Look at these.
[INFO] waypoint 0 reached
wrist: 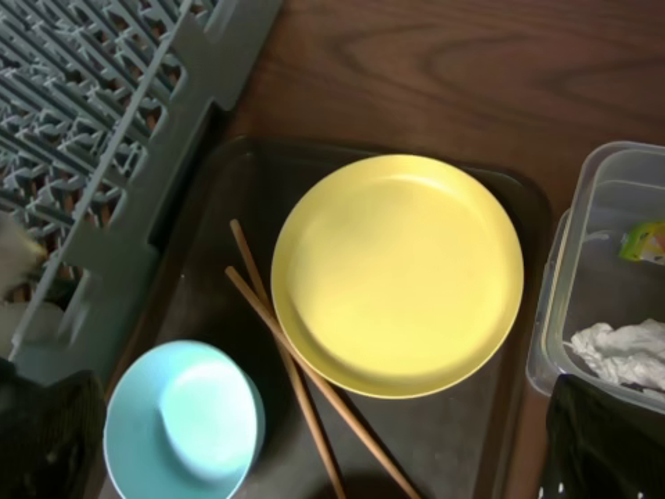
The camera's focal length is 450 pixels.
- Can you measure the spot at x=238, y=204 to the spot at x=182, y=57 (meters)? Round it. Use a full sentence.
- The spot at x=238, y=204 and the spot at x=182, y=57 sit about 0.13 meters from each other.
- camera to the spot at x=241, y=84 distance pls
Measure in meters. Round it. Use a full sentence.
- The spot at x=241, y=84 lies at roughly 0.45 meters from the camera.
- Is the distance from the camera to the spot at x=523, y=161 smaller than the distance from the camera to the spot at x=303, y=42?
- Yes
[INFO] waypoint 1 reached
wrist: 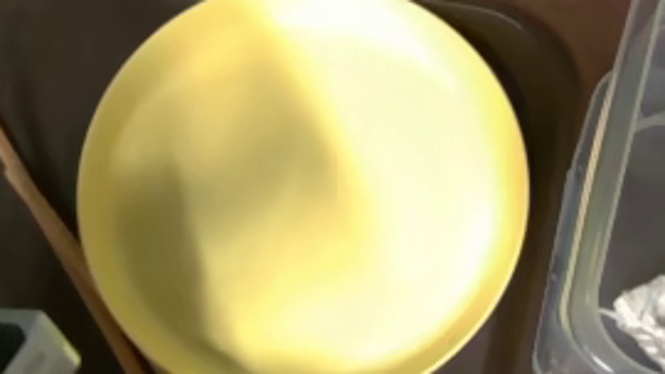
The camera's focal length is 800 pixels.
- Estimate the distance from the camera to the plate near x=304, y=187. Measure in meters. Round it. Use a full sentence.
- In camera coordinates, the plate near x=304, y=187 has a depth of 0.35 meters.
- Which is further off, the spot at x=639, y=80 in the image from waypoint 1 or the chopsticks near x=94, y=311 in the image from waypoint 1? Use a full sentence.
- Comparing how far the spot at x=639, y=80 in the image from waypoint 1 and the chopsticks near x=94, y=311 in the image from waypoint 1 are from the camera, the farther is the chopsticks near x=94, y=311 in the image from waypoint 1.
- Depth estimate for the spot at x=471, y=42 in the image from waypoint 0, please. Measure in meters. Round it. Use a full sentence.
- In camera coordinates, the spot at x=471, y=42 in the image from waypoint 0 has a depth of 0.40 meters.
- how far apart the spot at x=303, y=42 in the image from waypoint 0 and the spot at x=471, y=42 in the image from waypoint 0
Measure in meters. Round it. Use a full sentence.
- The distance of the spot at x=303, y=42 in the image from waypoint 0 from the spot at x=471, y=42 in the image from waypoint 0 is about 0.16 meters.
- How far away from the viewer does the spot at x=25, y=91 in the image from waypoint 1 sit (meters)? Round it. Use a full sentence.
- The range from the camera to the spot at x=25, y=91 in the image from waypoint 1 is 0.37 meters.
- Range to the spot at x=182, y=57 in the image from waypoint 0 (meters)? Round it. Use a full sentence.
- The distance between the lens and the spot at x=182, y=57 in the image from waypoint 0 is 0.37 meters.
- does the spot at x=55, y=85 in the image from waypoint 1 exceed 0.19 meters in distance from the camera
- Yes
